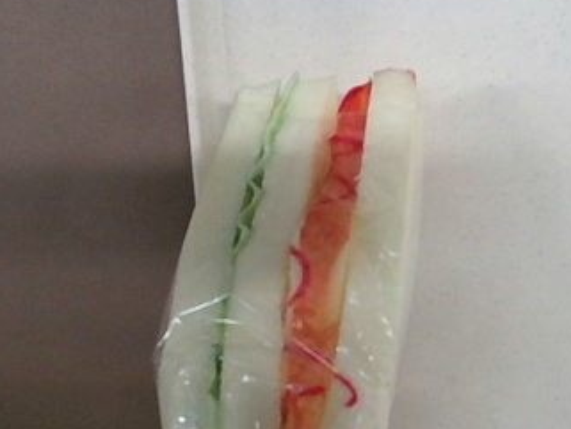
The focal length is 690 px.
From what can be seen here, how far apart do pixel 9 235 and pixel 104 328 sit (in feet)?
0.15

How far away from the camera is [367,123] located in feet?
0.56

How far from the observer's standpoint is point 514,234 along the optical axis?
0.22 m

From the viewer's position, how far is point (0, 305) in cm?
26.0

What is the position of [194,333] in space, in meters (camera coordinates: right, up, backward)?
(-0.018, -0.024, -0.141)

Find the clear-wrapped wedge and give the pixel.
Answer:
(299,385)

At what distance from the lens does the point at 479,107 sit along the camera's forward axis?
210 millimetres

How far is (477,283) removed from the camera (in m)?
0.22

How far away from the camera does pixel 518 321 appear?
0.729 feet

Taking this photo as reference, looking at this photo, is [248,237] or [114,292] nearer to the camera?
[248,237]

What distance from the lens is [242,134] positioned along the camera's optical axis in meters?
0.18

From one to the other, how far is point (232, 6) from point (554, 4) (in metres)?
0.10

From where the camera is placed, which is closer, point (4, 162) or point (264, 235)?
point (264, 235)

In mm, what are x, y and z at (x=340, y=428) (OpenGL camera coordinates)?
(10, -40, -127)

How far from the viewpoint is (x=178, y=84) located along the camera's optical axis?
228 mm

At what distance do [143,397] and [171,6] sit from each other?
5.42 inches

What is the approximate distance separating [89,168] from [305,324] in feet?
0.42
